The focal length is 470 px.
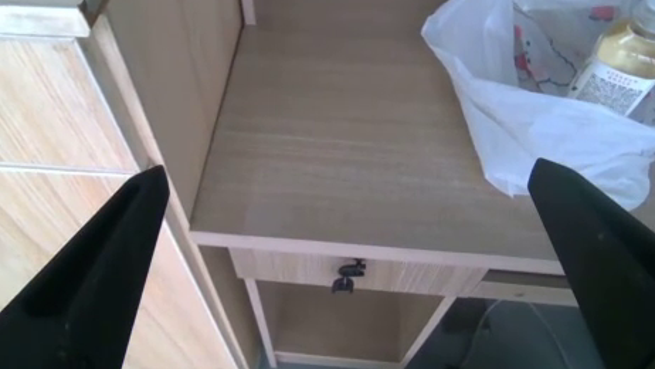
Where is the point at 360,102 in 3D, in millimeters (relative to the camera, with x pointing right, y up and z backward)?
(37, 94, -563)

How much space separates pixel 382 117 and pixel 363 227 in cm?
14.9

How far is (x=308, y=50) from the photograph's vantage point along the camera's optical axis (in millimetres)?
614

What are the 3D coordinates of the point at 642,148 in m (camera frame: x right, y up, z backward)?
(0.282, 0.032, -0.444)

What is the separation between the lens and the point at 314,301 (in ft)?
3.278

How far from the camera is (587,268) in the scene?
0.340 ft

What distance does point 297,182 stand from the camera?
49.1cm

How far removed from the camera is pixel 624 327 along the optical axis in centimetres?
9.2

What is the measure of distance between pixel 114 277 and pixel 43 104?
25.9 centimetres

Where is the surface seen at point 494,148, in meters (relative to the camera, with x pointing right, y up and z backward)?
(0.160, 0.034, -0.473)

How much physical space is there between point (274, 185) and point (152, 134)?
16.6 cm

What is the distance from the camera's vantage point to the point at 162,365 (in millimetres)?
863

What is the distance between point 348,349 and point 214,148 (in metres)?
0.594

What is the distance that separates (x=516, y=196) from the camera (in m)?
0.495

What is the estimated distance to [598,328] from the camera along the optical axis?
0.100 m

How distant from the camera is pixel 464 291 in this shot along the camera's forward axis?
56.3 centimetres

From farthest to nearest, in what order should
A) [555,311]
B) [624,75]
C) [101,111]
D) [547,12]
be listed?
[555,311] > [547,12] > [624,75] > [101,111]

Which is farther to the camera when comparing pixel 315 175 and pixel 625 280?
pixel 315 175

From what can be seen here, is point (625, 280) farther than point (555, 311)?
No

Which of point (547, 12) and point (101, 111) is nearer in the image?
point (101, 111)

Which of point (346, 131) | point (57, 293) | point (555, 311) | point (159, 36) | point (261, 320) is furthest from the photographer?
point (555, 311)

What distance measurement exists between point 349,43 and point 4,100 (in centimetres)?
42.3

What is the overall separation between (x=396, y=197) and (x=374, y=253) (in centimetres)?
6.3
